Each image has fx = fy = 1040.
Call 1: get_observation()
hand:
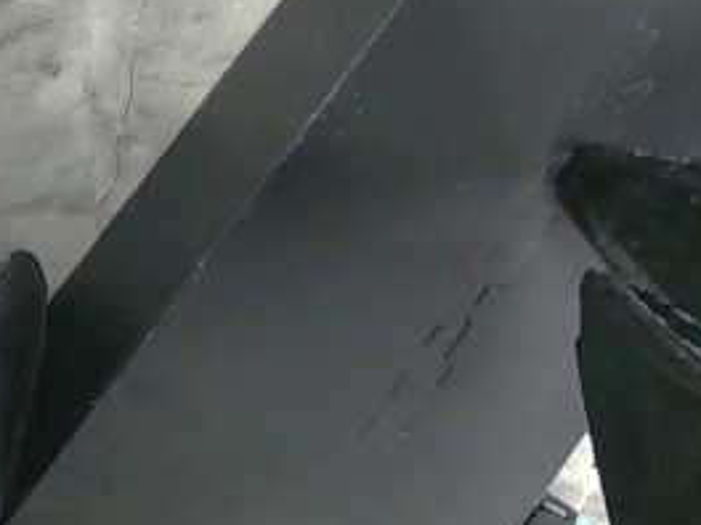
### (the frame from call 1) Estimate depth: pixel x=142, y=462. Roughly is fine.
I'd estimate 15 cm.

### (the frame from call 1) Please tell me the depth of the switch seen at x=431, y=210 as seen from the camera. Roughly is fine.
Roughly 16 cm from the viewpoint.

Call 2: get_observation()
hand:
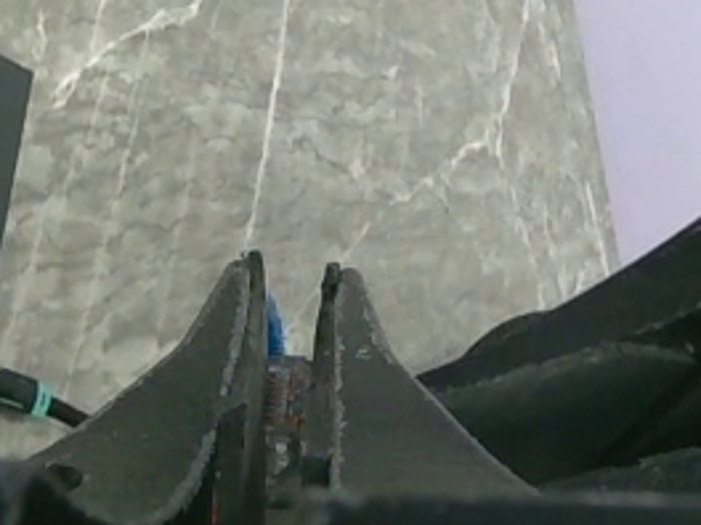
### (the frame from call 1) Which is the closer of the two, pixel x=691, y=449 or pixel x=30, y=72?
Pixel x=691, y=449.

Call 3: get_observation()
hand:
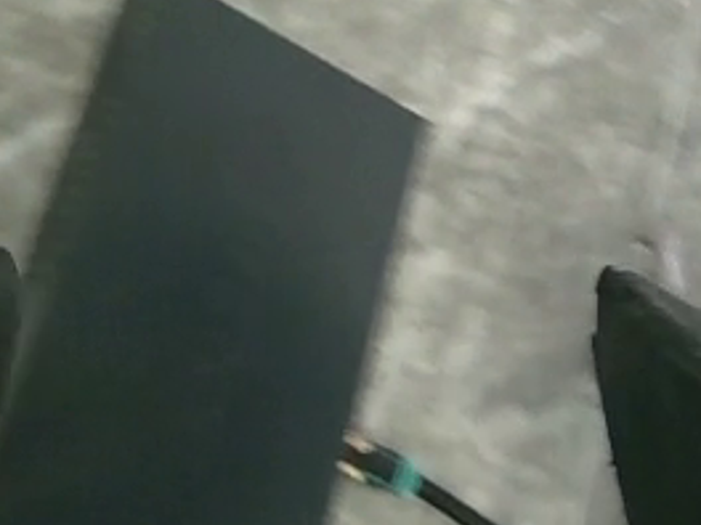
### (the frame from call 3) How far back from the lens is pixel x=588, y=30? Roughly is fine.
Roughly 41 cm.

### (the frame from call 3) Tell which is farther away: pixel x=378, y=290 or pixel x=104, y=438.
I think pixel x=378, y=290.

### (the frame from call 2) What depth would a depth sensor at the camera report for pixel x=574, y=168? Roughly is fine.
Estimated at 78 cm.

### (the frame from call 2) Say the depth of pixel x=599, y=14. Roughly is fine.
I'd estimate 85 cm.

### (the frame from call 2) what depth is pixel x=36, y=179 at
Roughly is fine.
That's 37 cm.

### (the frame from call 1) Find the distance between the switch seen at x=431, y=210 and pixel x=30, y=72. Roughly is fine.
roughly 6 cm

